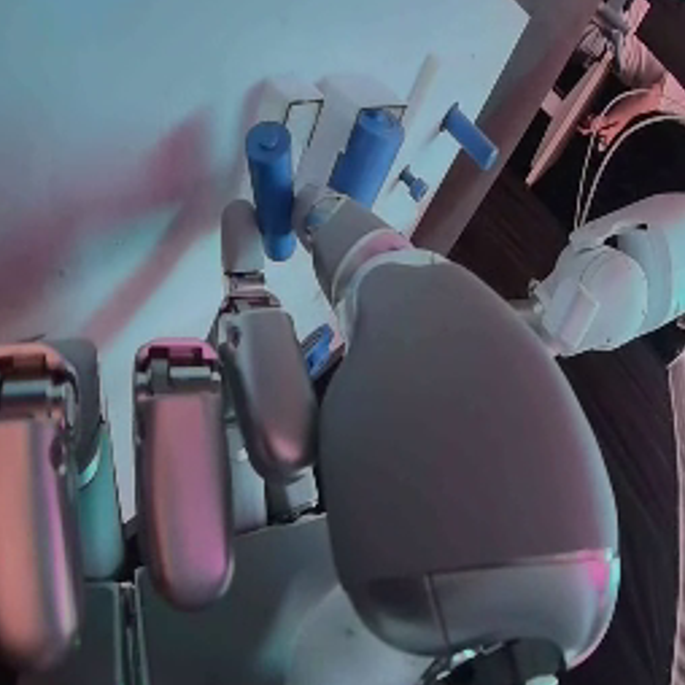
Operator: Length of the straight line joining the cylinder seen at (365, 149) and the spot at pixel (68, 79)? Measure in cm. Answer in JSON.
Robot: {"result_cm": 11.3}
Operator: From where this photo was taken, how far away is the cylinder seen at (365, 149)? Measure in cm. Answer in JSON.
Robot: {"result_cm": 14.4}
Operator: Say the depth of the spot at pixel (68, 79). Measure in cm. Answer in JSON.
Robot: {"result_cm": 6.2}
Operator: Check which of the spot at pixel (33, 152) and the spot at pixel (235, 128) is farther from the camera. Answer in JSON.
Robot: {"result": "spot at pixel (235, 128)"}
Operator: So is the spot at pixel (141, 125) further from the camera than 4 cm, would you say? Answer in JSON.
Robot: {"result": true}
Operator: please estimate depth for the spot at pixel (74, 122)
Measure in cm. Answer in JSON.
Robot: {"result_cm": 7.0}
